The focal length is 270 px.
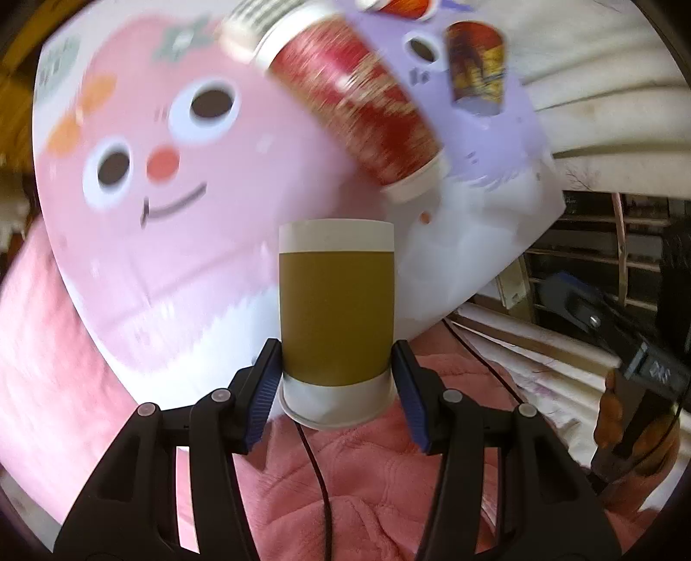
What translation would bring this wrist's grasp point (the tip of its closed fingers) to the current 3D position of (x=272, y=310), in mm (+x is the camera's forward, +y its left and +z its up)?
(111, 62, 1)

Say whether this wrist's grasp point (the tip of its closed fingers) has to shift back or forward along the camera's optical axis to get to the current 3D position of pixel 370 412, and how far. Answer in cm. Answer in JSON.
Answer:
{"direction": "back", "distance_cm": 3.1}

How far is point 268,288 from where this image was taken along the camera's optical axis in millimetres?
238

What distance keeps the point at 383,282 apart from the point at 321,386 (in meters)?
0.046

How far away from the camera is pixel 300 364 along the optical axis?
98mm

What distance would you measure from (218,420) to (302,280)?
0.057m

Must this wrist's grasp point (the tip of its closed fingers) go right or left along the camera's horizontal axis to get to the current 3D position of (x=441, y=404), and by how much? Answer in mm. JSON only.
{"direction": "right", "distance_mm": 30}

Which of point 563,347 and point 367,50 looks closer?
point 367,50

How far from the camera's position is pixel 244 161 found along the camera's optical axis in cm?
21.4

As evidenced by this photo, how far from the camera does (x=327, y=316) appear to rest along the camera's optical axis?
0.094 meters

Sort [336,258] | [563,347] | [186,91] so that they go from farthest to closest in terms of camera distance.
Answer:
[563,347] → [186,91] → [336,258]

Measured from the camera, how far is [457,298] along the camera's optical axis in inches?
11.90

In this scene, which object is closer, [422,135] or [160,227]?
[422,135]

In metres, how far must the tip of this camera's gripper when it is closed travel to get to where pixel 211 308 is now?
0.151

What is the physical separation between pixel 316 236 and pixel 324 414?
70 millimetres

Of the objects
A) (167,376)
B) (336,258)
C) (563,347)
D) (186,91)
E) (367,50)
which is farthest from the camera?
(563,347)

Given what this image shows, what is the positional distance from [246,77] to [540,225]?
45.4cm

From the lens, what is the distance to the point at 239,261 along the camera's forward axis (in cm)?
22.7

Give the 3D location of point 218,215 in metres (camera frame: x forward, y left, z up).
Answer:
(0.215, 0.107, 0.052)

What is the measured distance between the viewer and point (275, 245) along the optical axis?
234mm

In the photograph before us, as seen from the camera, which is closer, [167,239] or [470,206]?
[167,239]

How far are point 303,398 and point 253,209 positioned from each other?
0.176 metres

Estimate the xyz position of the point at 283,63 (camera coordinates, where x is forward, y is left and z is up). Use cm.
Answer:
(15.0, 4.2, 15.8)

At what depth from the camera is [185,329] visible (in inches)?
8.66

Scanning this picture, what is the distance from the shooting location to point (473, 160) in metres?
0.282

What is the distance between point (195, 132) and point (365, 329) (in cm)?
23.1

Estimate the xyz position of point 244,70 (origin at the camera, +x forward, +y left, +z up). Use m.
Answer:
(0.196, 0.095, 0.203)
